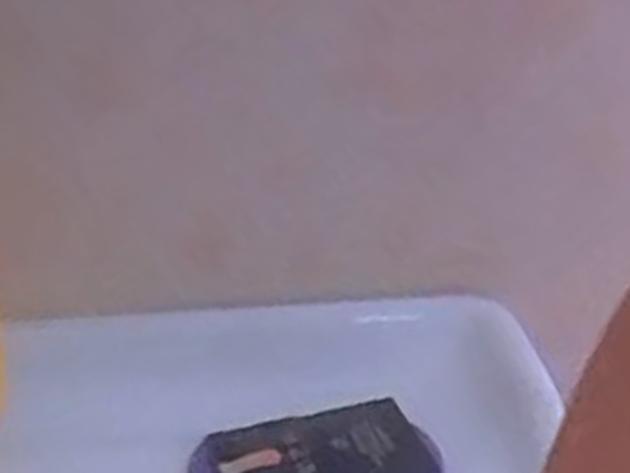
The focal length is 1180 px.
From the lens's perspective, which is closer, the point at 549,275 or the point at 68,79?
the point at 68,79

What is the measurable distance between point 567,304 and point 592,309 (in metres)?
0.014

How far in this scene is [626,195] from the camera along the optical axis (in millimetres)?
685

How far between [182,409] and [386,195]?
0.159 metres

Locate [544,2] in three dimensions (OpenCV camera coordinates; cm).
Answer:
(11.1, -11.4, 62.0)

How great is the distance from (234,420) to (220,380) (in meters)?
0.024

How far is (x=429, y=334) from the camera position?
2.173 feet

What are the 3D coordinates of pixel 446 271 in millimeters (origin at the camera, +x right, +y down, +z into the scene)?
(73, 20, 682)

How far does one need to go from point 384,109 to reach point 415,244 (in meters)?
0.085

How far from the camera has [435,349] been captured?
658mm

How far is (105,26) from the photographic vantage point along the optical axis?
1.909ft

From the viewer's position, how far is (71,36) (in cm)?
57.9

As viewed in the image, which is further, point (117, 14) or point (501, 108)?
point (501, 108)

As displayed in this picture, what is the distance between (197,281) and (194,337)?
3.1 cm

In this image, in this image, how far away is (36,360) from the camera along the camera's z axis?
1.992 feet

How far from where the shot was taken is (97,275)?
2.196 ft

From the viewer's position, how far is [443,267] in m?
0.681

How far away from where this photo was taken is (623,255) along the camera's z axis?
696 mm

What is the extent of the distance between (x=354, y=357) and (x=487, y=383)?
72mm

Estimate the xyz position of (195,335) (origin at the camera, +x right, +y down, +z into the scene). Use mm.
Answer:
(-65, 54, 646)
